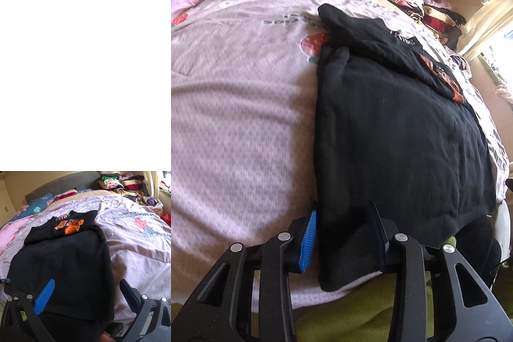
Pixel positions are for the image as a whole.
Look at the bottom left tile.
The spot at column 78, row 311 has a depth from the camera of 135 millimetres.
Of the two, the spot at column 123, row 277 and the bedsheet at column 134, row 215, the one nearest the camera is the spot at column 123, row 277.
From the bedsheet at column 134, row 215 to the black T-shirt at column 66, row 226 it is 312 millimetres.
